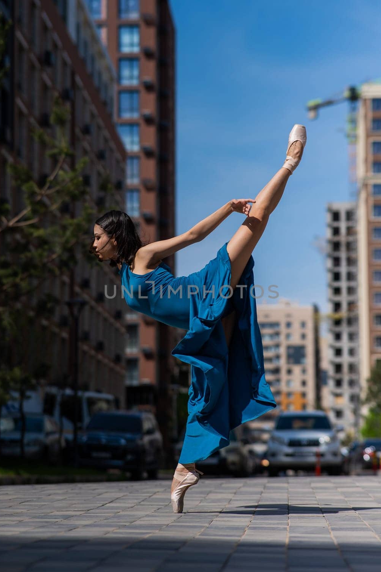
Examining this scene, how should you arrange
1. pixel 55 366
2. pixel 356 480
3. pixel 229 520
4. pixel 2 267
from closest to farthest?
1. pixel 229 520
2. pixel 356 480
3. pixel 2 267
4. pixel 55 366

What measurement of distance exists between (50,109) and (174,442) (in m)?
26.0

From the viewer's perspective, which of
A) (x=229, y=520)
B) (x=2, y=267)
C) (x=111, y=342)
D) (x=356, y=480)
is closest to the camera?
(x=229, y=520)

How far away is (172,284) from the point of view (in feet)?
20.9

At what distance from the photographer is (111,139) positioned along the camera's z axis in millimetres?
66415

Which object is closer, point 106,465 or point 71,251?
point 71,251

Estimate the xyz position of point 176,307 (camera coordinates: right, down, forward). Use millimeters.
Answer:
(-92, 147, 6351)

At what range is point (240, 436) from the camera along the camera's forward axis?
26.9 m

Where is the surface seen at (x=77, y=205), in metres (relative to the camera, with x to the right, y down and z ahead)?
(-6.44, -4.58, 53.64)

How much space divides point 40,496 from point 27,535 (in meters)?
3.36

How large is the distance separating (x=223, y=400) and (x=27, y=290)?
39.0ft

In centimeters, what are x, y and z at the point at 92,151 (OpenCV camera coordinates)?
(-614, -842, 5881)

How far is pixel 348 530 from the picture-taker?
5.23 m

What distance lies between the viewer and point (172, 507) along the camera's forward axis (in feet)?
22.5

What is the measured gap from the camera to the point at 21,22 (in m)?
40.1

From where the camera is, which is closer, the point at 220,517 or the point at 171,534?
the point at 171,534

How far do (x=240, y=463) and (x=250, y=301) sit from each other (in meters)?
19.1

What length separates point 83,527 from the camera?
17.1 ft

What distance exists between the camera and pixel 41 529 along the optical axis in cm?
517

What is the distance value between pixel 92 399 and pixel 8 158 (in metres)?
10.3

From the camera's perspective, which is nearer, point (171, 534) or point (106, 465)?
point (171, 534)

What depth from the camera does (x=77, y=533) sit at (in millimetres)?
4948

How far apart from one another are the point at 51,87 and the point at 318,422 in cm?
2889
